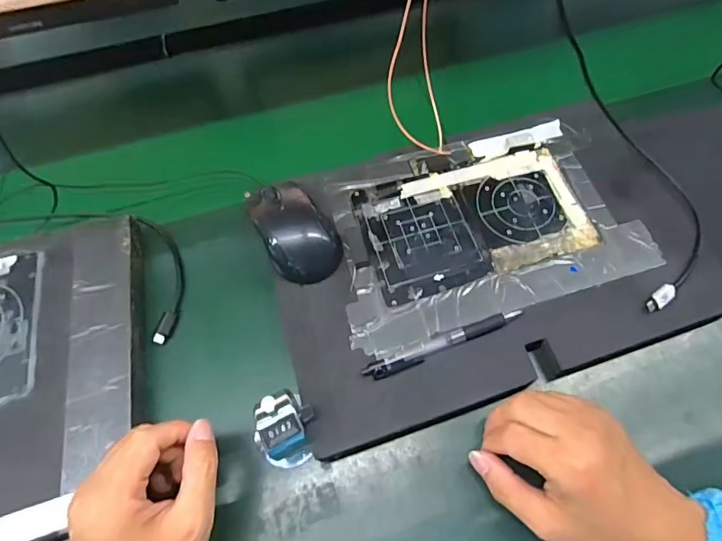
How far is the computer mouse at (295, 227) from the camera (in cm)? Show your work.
Edges: (272, 185), (320, 281)
Physical span ~ 9.9 cm
Span in pixels = sqrt((320 - 272)**2 + (281 - 185)**2) = 107 px
Focal length ~ 470 px
Depth = focal length * physical span / span in pixels = 470 * 9.9 / 107 = 43.5 cm
